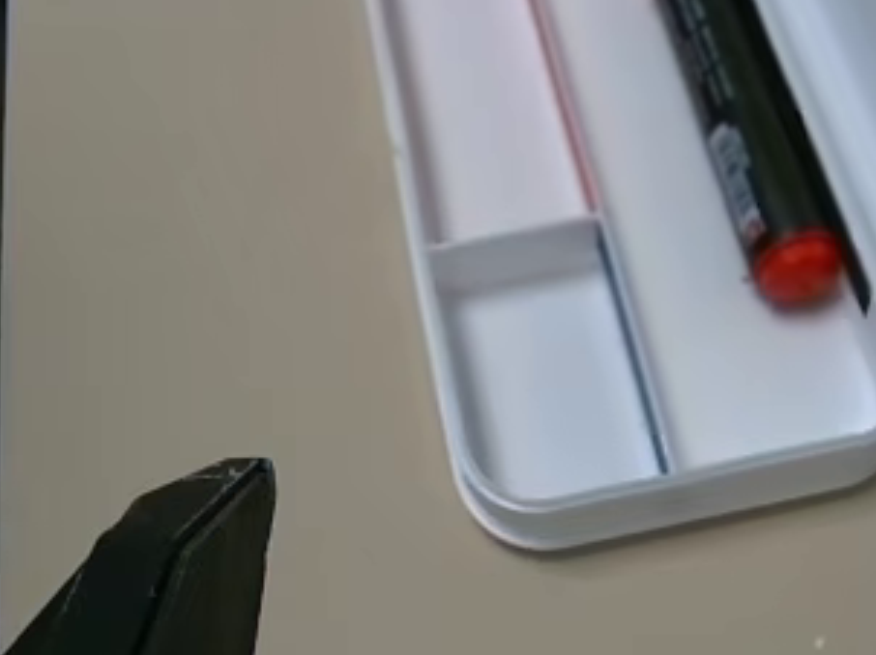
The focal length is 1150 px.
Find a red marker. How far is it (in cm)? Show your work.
Position in the image: (781, 210)
Endpoints: (694, 101), (775, 71)
Apparent size = √((775 - 694)² + (101 - 71)²) = 86 px
True size ≈ 1.8 cm
Distance = focal length · true size / apparent size = 1150 · 1.8 / 86 = 24.1 cm
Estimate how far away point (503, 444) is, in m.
0.229
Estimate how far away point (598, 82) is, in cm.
27.3
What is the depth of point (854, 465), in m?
0.220
